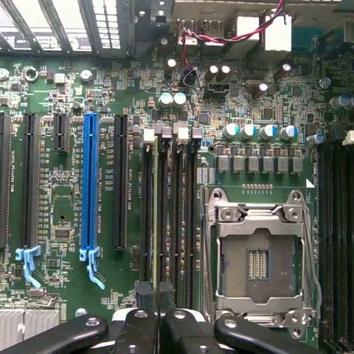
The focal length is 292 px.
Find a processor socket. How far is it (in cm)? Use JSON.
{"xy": [257, 257], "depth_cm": 19.9}
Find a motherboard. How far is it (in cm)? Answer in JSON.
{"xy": [59, 206], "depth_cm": 20.0}
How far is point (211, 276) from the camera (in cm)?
19.8
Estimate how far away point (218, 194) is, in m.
0.202
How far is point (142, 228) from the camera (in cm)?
20.0
